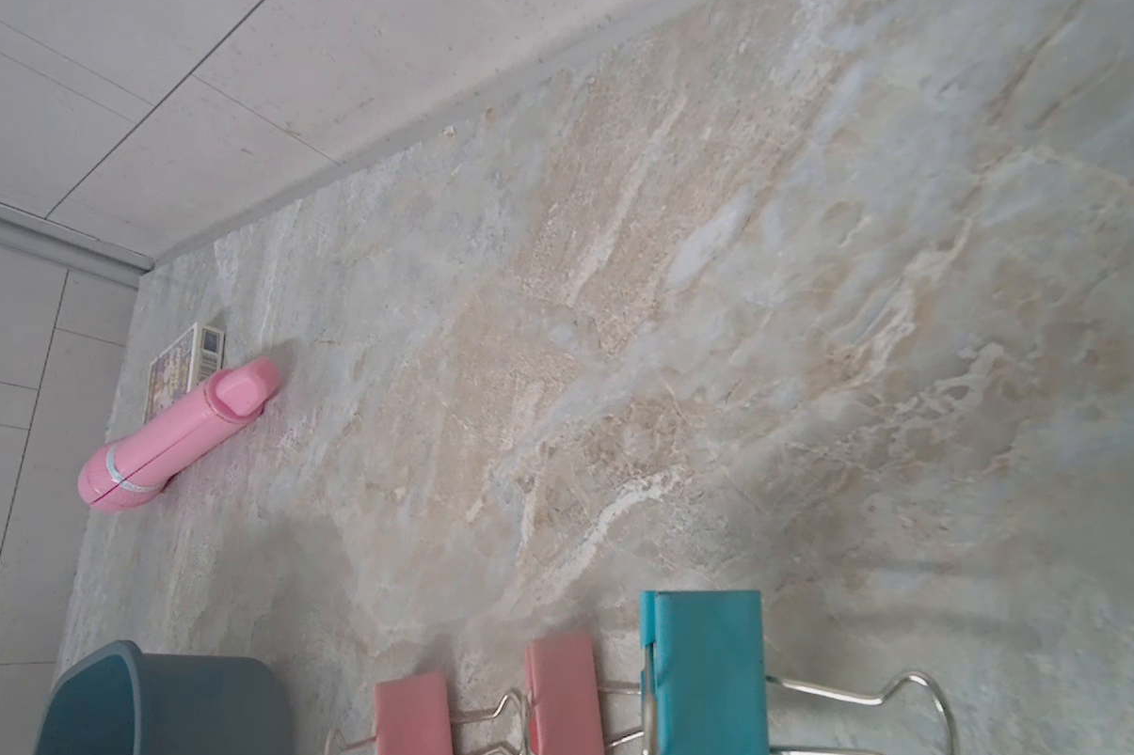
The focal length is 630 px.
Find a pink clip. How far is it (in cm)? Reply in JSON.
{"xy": [559, 660], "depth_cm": 19.1}
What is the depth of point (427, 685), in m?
0.233
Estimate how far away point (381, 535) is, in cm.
28.6
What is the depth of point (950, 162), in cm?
16.0
